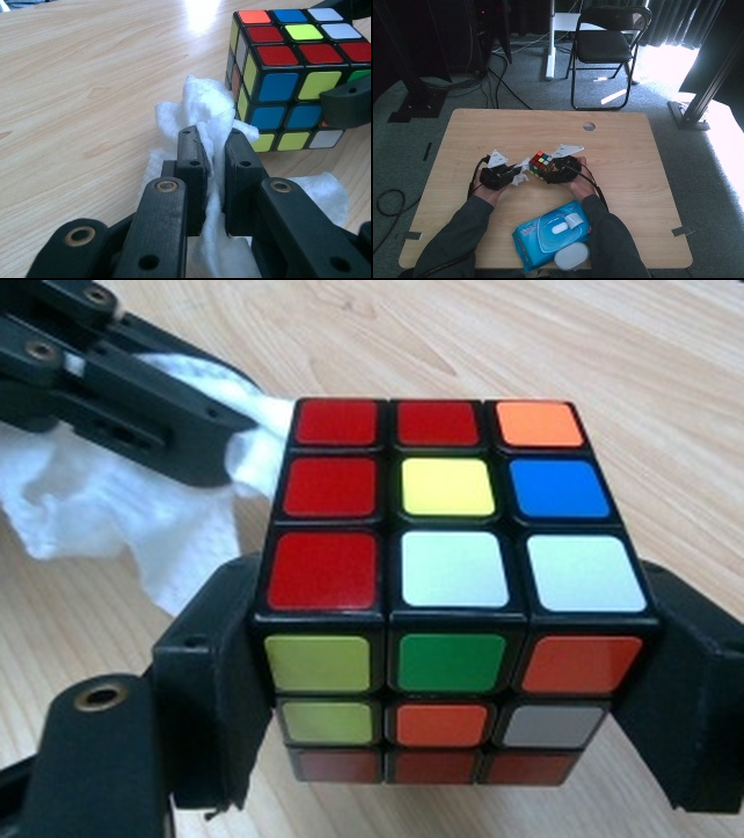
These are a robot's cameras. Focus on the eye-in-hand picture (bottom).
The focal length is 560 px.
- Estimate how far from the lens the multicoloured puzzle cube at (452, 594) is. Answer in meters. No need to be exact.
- ~0.07 meters.
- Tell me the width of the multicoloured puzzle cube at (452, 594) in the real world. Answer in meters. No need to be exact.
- ~0.05 meters.
